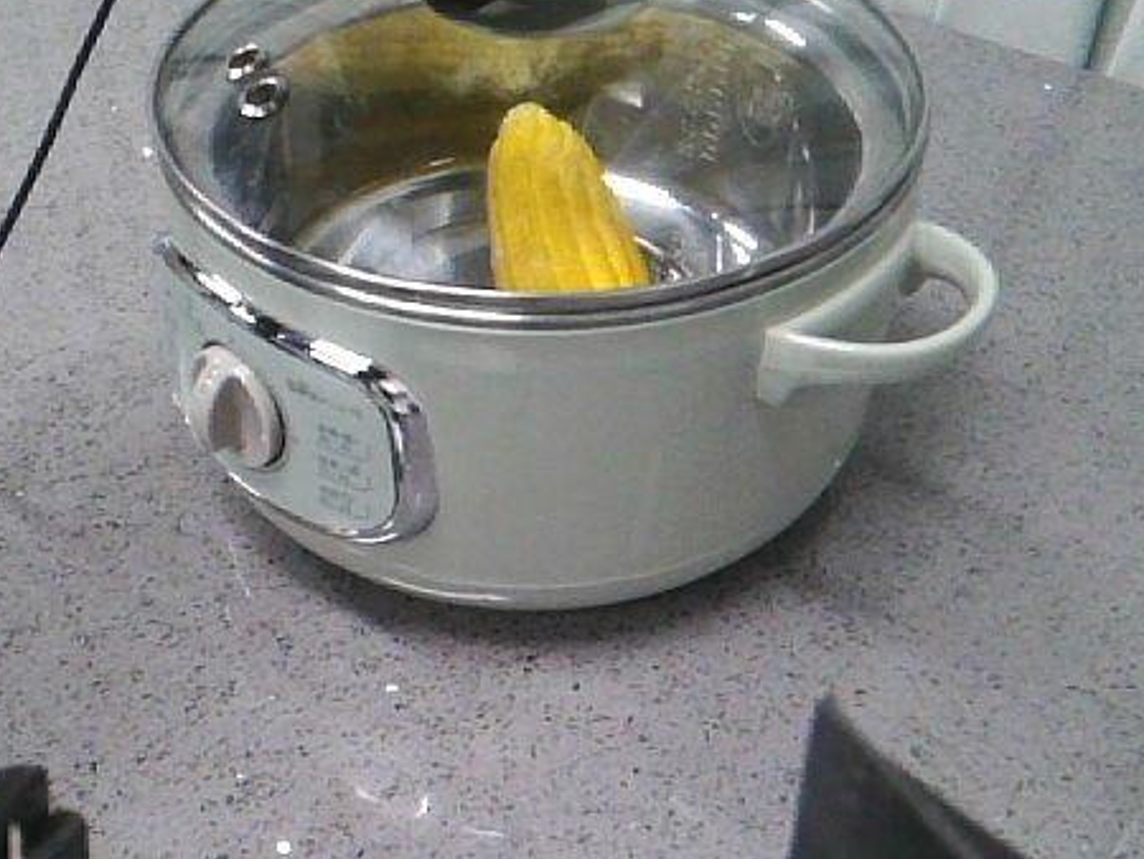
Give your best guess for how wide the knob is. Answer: 3.7 cm
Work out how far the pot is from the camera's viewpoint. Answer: 34.3 cm
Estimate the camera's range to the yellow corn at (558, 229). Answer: 41.4 cm
